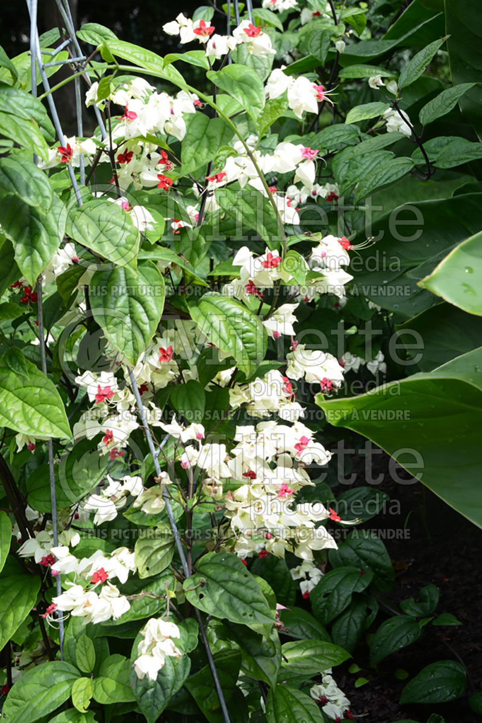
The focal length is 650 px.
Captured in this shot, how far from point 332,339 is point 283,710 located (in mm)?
951

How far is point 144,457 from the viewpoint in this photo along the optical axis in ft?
3.49

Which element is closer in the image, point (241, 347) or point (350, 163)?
point (241, 347)

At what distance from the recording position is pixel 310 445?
98 centimetres

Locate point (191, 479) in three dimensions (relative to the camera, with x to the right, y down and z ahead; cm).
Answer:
(-7, 17, 93)

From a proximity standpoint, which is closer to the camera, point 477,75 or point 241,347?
point 241,347

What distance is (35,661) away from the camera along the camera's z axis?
1.13 metres

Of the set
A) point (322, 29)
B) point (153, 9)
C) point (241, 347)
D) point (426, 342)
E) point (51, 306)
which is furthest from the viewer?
point (153, 9)

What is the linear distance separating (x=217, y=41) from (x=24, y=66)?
11.6 inches

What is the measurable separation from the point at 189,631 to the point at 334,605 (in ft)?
2.07

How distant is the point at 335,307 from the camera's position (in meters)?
1.84

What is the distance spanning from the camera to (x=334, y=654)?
1.09 meters

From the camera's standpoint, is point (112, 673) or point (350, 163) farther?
point (350, 163)

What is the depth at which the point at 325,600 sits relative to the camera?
4.84ft

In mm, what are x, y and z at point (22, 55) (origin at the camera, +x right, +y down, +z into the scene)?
(-340, -477, 1011)

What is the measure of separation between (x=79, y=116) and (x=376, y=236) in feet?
2.29

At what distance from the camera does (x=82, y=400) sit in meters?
1.08

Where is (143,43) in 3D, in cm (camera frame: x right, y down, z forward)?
(-110, -358, 732)

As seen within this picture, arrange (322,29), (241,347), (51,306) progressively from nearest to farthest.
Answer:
(241,347) → (51,306) → (322,29)

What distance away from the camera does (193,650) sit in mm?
998

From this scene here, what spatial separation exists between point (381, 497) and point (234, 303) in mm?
850

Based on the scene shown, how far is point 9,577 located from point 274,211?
688 mm

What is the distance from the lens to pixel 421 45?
1.70 metres
